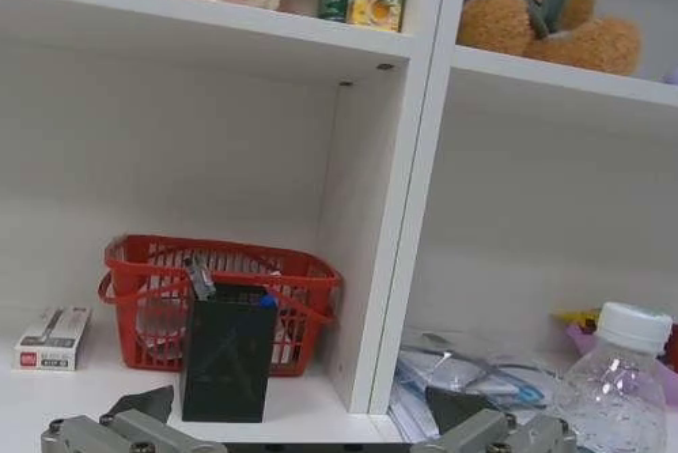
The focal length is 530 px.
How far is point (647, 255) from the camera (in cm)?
79.0
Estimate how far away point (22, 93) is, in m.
0.62
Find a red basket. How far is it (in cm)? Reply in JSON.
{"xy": [140, 271], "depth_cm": 50.3}
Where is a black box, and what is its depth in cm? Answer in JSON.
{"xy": [223, 354], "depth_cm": 45.1}
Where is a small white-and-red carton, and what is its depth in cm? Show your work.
Position in the image: (55, 339)
Edge pixels: (19, 338), (83, 338)
Size in pixels = 83 - 19 = 64 px
Real size ~ 6.1 cm
Distance from the camera = focal length * real size / size in pixels = 530 * 6.1 / 64 = 50.5 cm
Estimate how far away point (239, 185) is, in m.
0.68
